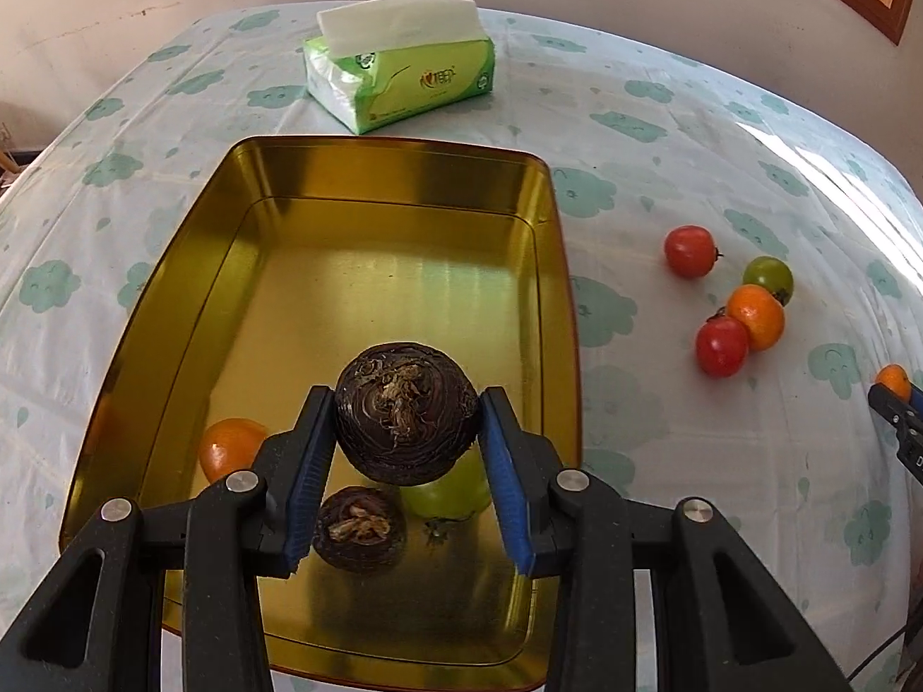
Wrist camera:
Question: 6 cm of clearance, enough for the dark purple round fruit at [409, 414]? (Y/N)
Answer: Y.

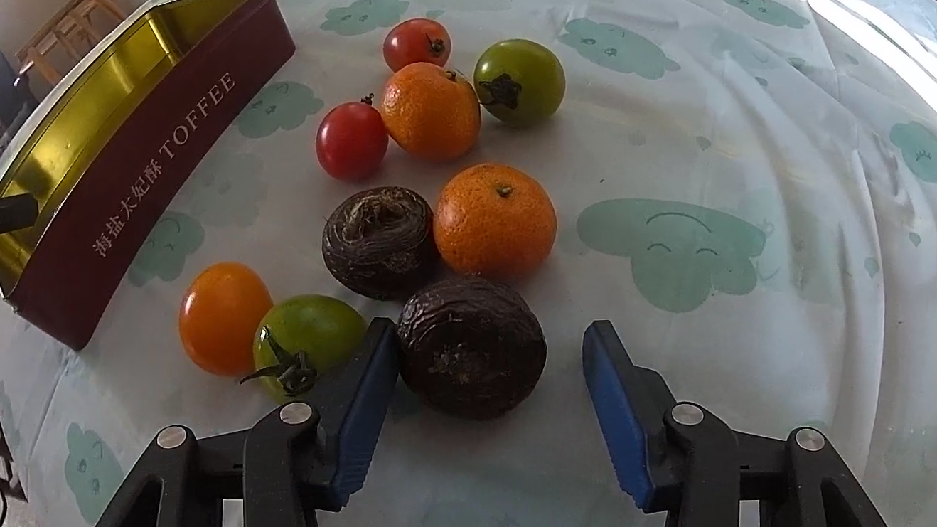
Question: 7 cm of clearance, enough for the dark fruit at [473, 348]? (Y/N)
Answer: Y.

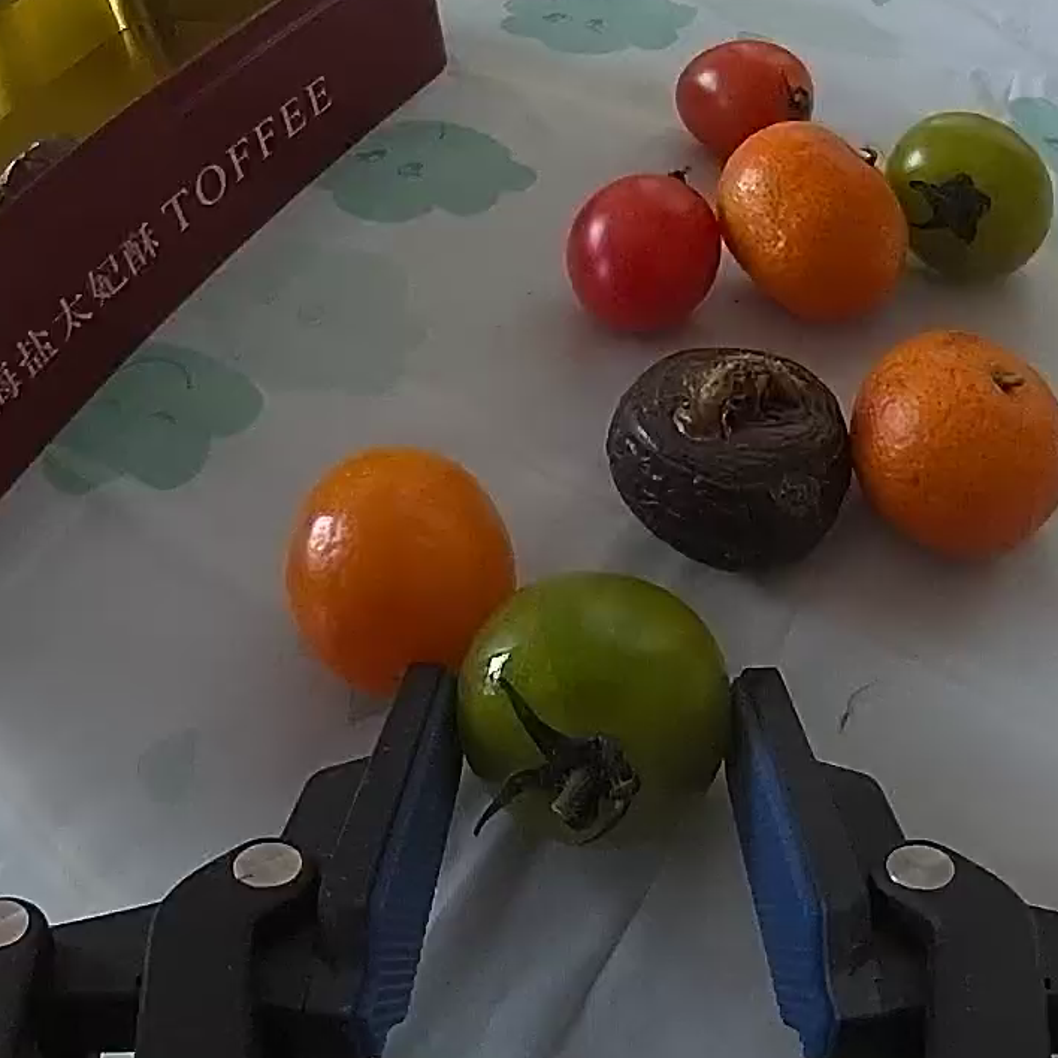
Question: 5 cm of clearance, enough for the green tomato at [596, 710]? (Y/N)
Answer: Y.

